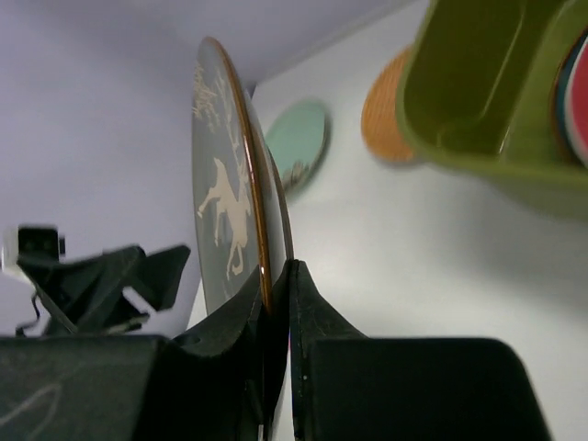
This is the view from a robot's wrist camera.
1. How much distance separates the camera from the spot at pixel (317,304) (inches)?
3.8 in
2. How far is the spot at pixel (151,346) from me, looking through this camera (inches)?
1.3 in
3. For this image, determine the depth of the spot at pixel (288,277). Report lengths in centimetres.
12.1 cm
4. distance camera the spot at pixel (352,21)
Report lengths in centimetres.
65.3 cm
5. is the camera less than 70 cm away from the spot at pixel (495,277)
yes
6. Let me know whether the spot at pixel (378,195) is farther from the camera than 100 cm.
no
